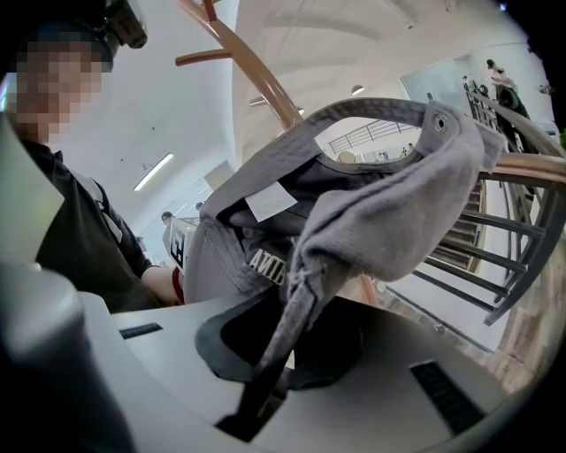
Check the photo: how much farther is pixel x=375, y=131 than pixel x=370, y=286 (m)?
4.01 m

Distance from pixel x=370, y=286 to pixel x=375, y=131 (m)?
6.73 m

